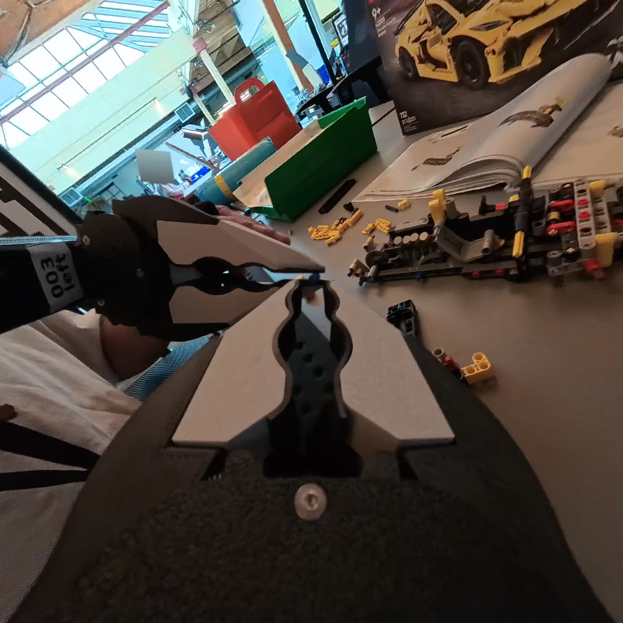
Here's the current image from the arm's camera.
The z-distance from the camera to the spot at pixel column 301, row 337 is 27 centimetres.
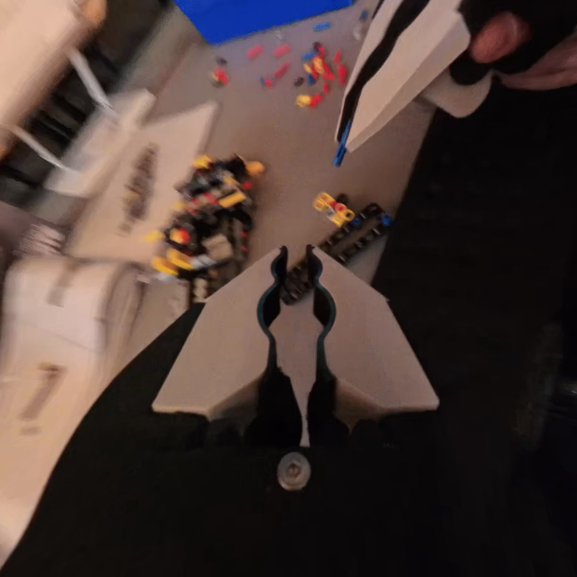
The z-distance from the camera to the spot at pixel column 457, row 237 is 17 centimetres.
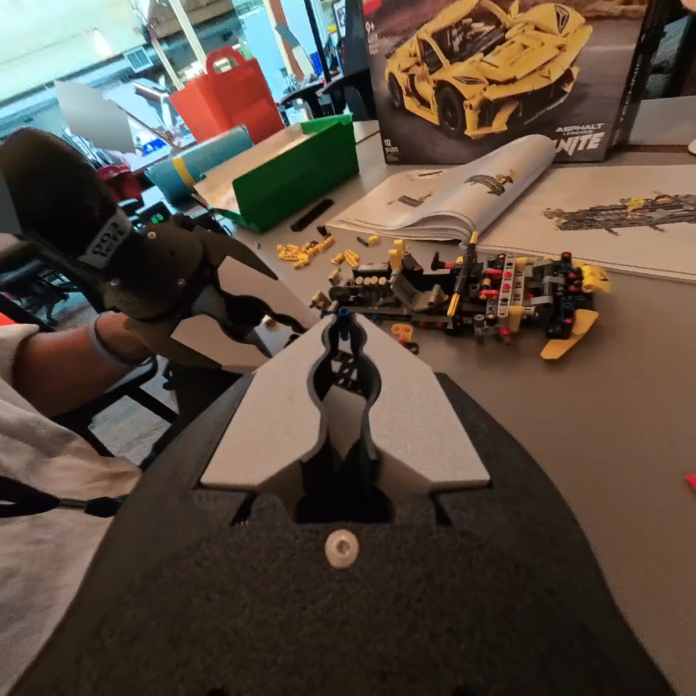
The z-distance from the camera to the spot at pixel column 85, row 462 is 25 centimetres.
